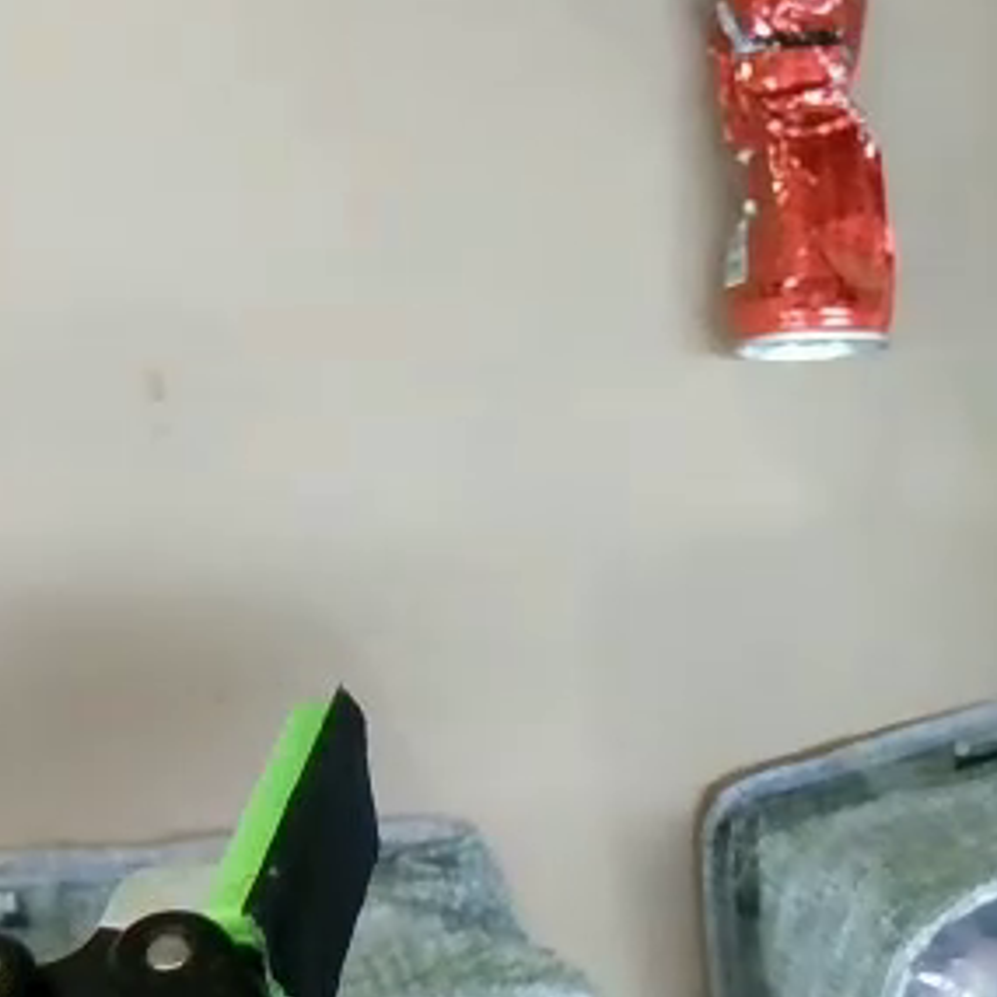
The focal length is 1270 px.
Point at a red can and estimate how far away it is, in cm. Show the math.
Location: (813, 239)
Endpoints: (744, 164), (880, 156)
Apparent size = √((880 - 744)² + (164 - 156)²) = 136 px
Physical size ≈ 4.4 cm
Distance = focal length × physical size / apparent size = 1270 × 4.4 / 136 = 41.1 cm
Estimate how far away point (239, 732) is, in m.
0.360
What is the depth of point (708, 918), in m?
0.410
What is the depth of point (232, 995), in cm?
9.2
